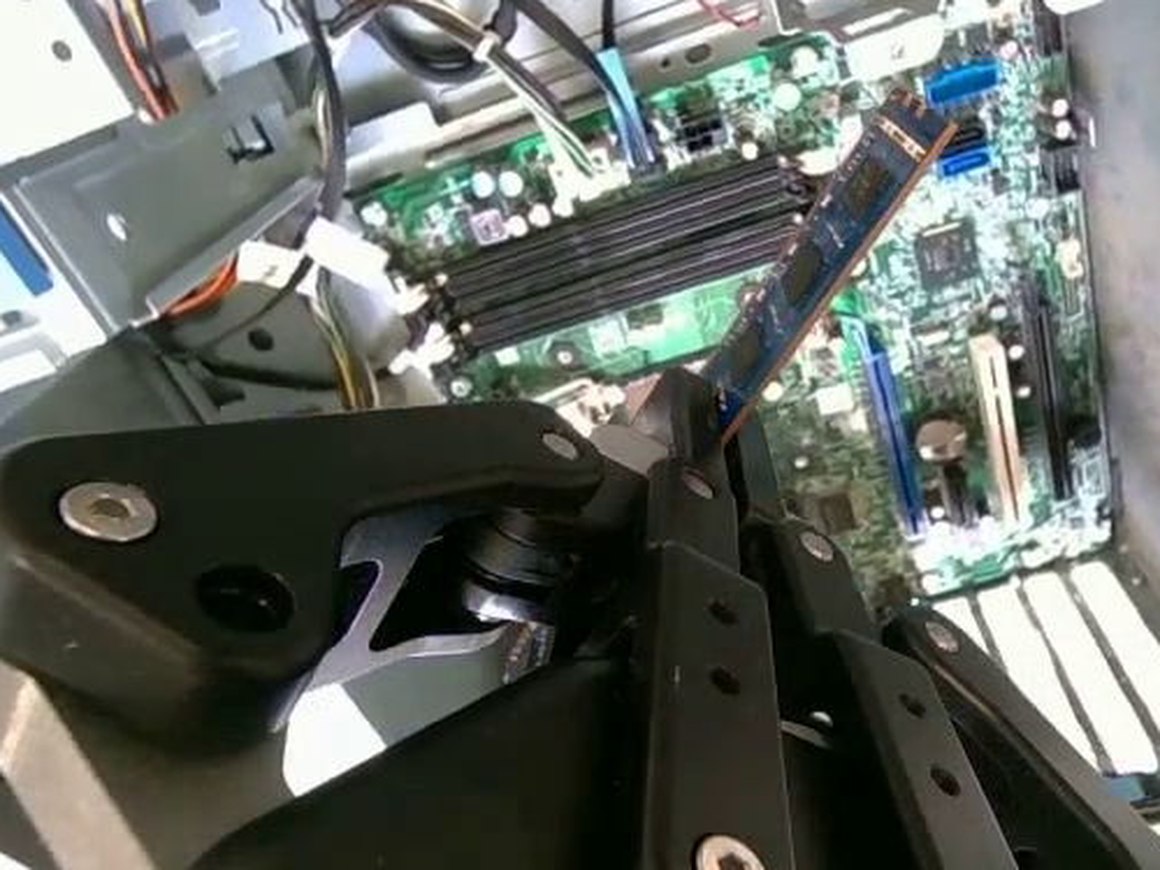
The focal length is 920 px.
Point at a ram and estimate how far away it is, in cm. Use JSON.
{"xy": [838, 244], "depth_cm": 13.6}
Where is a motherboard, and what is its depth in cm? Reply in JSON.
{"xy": [947, 277], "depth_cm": 33.7}
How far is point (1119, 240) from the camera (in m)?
0.308
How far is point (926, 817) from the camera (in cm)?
7.5
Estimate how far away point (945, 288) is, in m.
0.340
